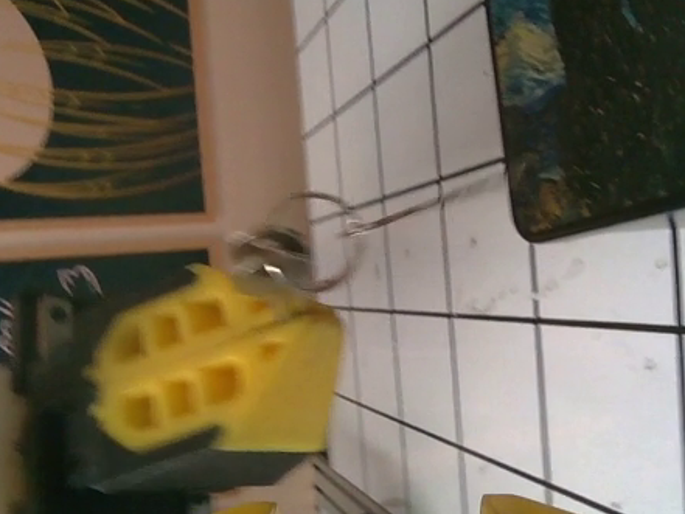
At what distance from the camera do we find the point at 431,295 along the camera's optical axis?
48.0 centimetres

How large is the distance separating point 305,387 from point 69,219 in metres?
0.648

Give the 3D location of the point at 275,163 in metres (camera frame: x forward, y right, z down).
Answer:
(0.798, -0.085, -0.118)

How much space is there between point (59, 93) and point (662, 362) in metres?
0.691

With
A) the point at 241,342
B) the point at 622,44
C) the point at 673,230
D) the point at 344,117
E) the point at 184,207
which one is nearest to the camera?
the point at 241,342

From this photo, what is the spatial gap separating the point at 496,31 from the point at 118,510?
21.4 cm

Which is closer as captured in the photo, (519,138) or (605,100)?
(605,100)

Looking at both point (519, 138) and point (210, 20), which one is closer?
point (519, 138)

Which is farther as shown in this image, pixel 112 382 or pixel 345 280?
pixel 345 280

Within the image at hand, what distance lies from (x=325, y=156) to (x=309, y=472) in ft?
1.376

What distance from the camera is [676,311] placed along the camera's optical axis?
0.269 metres

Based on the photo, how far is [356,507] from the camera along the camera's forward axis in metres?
0.653

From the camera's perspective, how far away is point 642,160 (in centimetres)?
18.0

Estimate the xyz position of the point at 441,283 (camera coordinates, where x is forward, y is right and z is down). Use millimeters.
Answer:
(461, 75, 20)

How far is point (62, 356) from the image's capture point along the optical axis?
6.75 inches

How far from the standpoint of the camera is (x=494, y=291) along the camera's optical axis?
39.9 cm

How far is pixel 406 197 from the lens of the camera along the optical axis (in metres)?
0.507

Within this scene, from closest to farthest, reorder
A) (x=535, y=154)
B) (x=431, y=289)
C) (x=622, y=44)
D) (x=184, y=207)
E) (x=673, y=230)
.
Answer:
(x=622, y=44) < (x=535, y=154) < (x=673, y=230) < (x=431, y=289) < (x=184, y=207)

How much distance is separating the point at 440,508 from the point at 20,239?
53.8 cm

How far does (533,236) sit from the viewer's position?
0.229 meters

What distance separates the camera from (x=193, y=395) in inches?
5.89

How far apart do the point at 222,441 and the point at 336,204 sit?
526mm

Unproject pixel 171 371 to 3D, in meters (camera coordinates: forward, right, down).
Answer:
(0.154, -0.043, 0.029)
